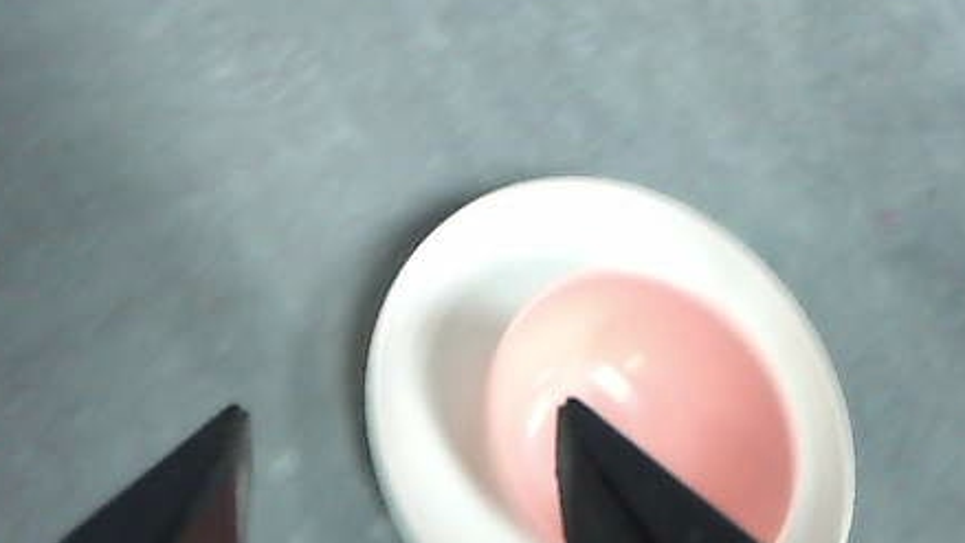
Q: In the direction the gripper is pointing, how far off is the white plate at [535, 234] (millimetres)?
A: about 292 mm
Q: Where does the white plate at [535, 234] sit laterally compared with the fingertips (millimetres)?
A: right: 54 mm
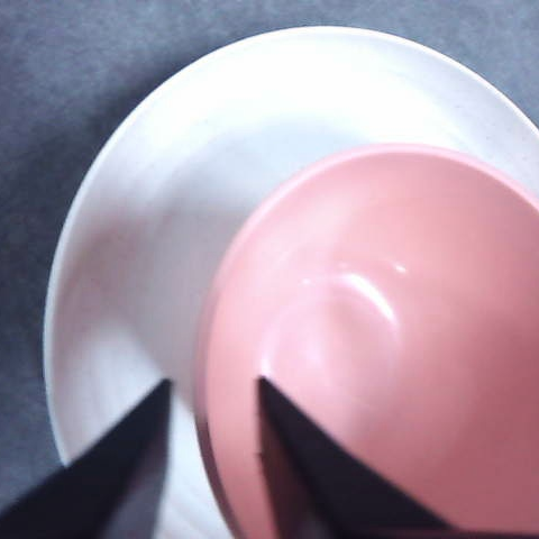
Q: In the direction the gripper is pointing, how far off is the bowl at [391, 286] (millimetres)?
A: about 63 mm
Q: Where does the bowl at [391, 286] sit laterally compared with the fingertips (millimetres)?
A: right: 61 mm
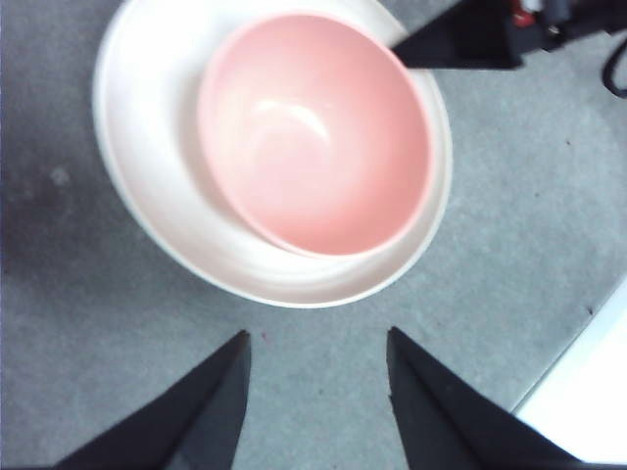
Q: In the direction the gripper is pointing, how far off is the bowl at [314, 132] (millimetres)?
A: about 189 mm
Q: Where does the bowl at [314, 132] sit laterally compared with the fingertips (millimetres)?
A: left: 5 mm
